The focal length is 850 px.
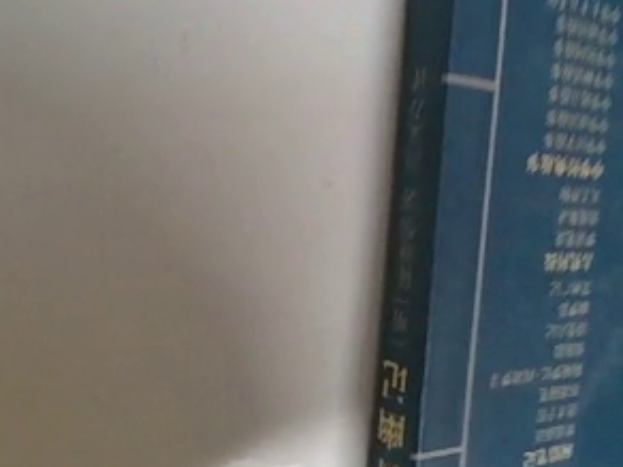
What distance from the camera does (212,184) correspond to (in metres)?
0.099

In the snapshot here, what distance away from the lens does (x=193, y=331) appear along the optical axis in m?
0.099

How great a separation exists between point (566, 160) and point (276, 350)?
0.051m

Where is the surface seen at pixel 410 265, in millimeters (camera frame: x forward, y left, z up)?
(111, -13, -4)

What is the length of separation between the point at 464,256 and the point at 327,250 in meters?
0.018

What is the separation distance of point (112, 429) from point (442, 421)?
1.74 inches

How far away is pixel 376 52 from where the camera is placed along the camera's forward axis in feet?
0.363

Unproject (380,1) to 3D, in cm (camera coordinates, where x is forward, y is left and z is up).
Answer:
(11.0, -0.9, 3.0)

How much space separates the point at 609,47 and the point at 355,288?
5.3 centimetres

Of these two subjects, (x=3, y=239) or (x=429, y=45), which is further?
(x=429, y=45)

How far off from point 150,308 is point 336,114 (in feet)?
0.111

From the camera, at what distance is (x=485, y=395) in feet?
0.384

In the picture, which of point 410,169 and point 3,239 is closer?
point 3,239

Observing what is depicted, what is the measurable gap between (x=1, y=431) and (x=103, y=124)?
1.32 inches

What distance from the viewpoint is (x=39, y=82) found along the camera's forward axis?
8.7 cm

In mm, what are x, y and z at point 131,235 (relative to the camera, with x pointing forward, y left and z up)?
(94, 20, 0)

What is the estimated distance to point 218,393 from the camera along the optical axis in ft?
0.334

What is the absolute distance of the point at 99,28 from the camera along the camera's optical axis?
90 mm

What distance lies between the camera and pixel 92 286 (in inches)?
3.63

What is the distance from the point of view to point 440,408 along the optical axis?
0.370ft
